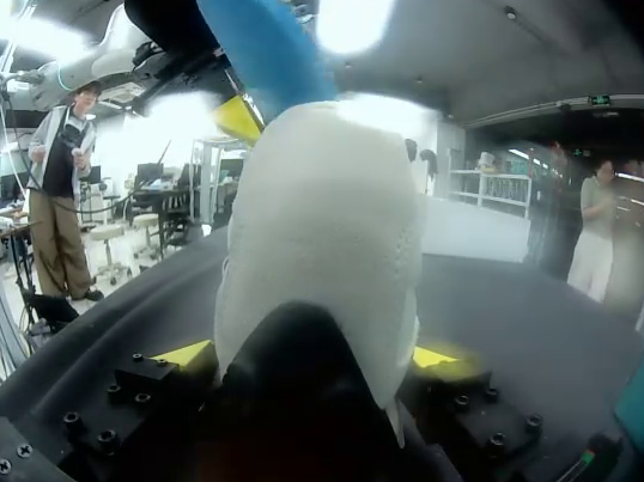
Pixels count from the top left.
Query: Report the depth value at the spot at pixel column 144, row 312. (in centimeters)
Result: around 15.3cm
Query: Report the depth value at the spot at pixel column 196, row 309. (in centimeters)
Result: around 17.3cm
Query: Report the depth value at the spot at pixel column 96, row 256. (in centimeters)
Result: around 197.5cm
Query: Report the depth value at the spot at pixel column 453, row 178. (in centimeters)
Result: around 467.1cm
Query: Report the depth value at the spot at pixel column 471, row 290. (in centimeters)
Result: around 26.5cm
